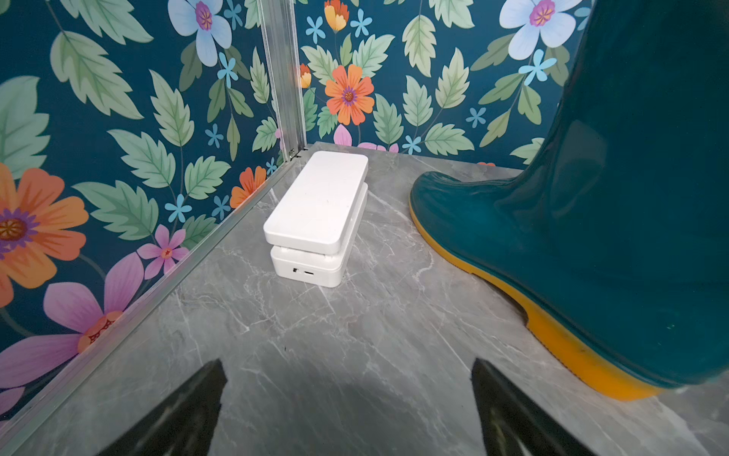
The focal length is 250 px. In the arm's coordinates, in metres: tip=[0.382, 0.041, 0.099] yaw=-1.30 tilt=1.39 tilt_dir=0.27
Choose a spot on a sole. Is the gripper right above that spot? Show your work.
Sole: at (596, 371)
Spot straight below the gripper: (352, 451)
Gap right in the image ≈ 0.158 m
Gap up in the image ≈ 0.034 m
Image right, in the arm's axes = (cos(yaw), sin(yaw)) = (cos(-1.30), sin(-1.30)) = (0.267, -0.964)
Image up, in the arm's axes = (-sin(yaw), cos(yaw)) = (0.964, 0.267)
Move = gap right × image right + gap up × image up = 0.158 × (0.267, -0.964) + 0.034 × (0.964, 0.267) = (0.075, -0.143) m
Target = tip + move = (0.382, 0.041) + (0.075, -0.143) = (0.457, -0.102) m
Length of the move = √(0.075² + (-0.143)²) = 0.161 m
Lined up (within 0.02 m)? 0.161 ≥ 0.02, so no
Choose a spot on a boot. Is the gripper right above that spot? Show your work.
Boot: at (598, 236)
Spot straight below the gripper: (352, 451)
Gap right in the image ≈ 0.147 m
Gap up in the image ≈ 0.074 m
Image right, in the arm's axes = (cos(yaw), sin(yaw)) = (cos(-1.30), sin(-1.30)) = (0.267, -0.964)
Image up, in the arm's axes = (-sin(yaw), cos(yaw)) = (0.964, 0.267)
Move = gap right × image right + gap up × image up = 0.147 × (0.267, -0.964) + 0.074 × (0.964, 0.267) = (0.111, -0.122) m
Target = tip + move = (0.382, 0.041) + (0.111, -0.122) = (0.493, -0.081) m
Length of the move = √(0.111² + (-0.122)²) = 0.165 m
Lined up (within 0.02 m)? 0.165 ≥ 0.02, so no
